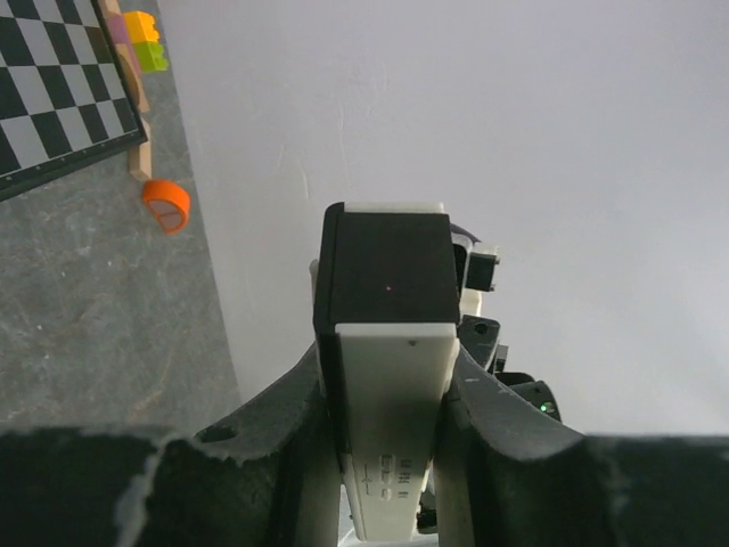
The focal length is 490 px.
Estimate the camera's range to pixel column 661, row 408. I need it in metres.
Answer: It's about 0.804m away.
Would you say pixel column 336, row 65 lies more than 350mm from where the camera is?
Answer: Yes
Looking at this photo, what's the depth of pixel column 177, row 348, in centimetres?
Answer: Roughly 62.2cm from the viewpoint.
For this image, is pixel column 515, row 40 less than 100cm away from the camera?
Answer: Yes
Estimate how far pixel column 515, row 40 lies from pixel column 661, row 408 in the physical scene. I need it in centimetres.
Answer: Just about 66.0cm.
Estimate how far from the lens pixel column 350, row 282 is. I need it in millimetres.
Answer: Around 82mm.
